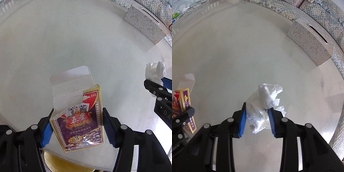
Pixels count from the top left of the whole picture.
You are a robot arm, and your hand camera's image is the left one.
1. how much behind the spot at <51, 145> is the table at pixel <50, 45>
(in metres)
The additional distance from the camera to the table at pixel <50, 45>, beyond the spot at <51, 145>, is 0.051 m.
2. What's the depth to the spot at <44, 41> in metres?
The camera sees the spot at <44, 41> at a depth of 0.197 m.
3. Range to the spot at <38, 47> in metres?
The distance from the camera to the spot at <38, 47> comes out to 0.191 m.
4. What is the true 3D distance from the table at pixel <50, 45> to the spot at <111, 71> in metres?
The distance separating the table at pixel <50, 45> and the spot at <111, 71> is roughly 0.159 m.
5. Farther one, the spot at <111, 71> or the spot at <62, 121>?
Of the two, the spot at <111, 71> and the spot at <62, 121>, the farther is the spot at <111, 71>.
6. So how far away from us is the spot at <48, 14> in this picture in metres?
The camera depth at the spot at <48, 14> is 0.227 m.
